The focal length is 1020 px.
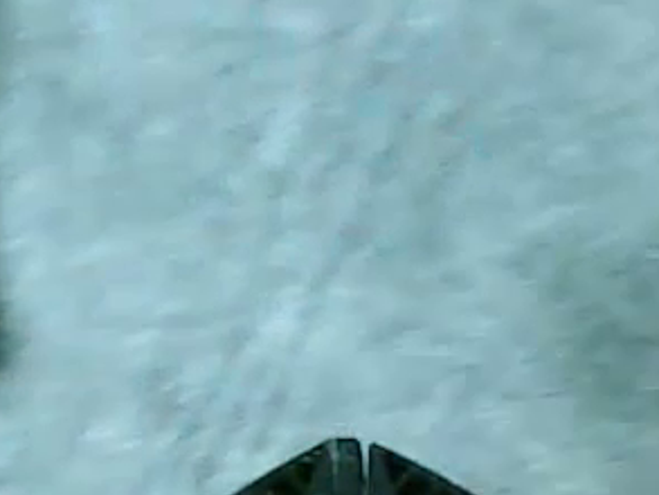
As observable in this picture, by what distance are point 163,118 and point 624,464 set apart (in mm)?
103

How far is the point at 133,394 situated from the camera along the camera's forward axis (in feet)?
0.622

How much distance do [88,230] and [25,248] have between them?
0.012 meters

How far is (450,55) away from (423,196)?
2.5 cm

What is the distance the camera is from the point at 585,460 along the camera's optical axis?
18.1 centimetres

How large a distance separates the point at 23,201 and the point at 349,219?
5.9 cm

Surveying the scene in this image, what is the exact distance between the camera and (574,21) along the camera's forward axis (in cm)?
17.5

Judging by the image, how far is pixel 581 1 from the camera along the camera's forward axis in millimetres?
175

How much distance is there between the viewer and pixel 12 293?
191 mm

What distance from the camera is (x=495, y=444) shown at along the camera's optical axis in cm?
18.2

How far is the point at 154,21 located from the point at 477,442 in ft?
0.308

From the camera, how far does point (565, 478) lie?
182 mm

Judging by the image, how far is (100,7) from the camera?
0.184m

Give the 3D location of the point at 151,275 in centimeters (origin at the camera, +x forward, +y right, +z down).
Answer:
(18.7, -3.2, 0.5)

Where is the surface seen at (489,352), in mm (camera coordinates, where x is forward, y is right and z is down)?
(181, 29, 19)

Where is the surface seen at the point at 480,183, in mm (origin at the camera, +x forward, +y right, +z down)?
(179, 26, -11)

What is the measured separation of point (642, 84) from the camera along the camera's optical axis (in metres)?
0.175
